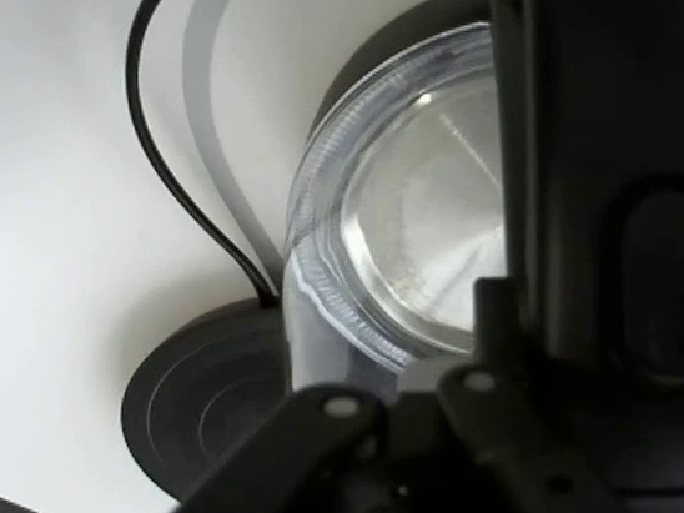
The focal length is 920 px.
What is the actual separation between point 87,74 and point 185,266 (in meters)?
0.085

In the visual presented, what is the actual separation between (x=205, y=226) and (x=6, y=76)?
0.269 ft

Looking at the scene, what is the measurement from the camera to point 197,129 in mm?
322

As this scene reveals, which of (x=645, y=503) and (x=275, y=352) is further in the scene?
(x=275, y=352)

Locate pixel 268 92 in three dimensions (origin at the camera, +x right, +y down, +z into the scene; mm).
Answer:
(-24, -55, 311)

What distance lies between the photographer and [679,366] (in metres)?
0.130

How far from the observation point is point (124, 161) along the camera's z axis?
0.332 meters

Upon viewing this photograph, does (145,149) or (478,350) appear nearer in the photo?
(478,350)

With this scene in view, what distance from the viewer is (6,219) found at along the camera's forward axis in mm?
351

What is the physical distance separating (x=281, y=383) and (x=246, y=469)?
0.258m

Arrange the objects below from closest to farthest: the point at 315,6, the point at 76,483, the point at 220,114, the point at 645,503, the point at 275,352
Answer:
the point at 645,503 → the point at 315,6 → the point at 220,114 → the point at 275,352 → the point at 76,483

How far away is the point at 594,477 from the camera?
9.6cm

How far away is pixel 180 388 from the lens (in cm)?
37.0

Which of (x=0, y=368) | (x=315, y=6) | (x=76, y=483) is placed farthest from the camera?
(x=76, y=483)

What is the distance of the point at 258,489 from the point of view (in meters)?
0.104

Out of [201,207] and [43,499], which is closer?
[201,207]

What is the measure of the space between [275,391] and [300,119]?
4.43 inches

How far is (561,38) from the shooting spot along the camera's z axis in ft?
0.449

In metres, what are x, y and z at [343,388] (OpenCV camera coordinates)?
(0.000, 0.017, 0.122)

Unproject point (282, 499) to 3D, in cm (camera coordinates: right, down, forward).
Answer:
(-0.6, 2.7, 10.2)

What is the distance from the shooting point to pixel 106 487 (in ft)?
1.490

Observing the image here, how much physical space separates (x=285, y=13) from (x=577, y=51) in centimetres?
17.1

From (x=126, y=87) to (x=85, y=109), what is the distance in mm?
18
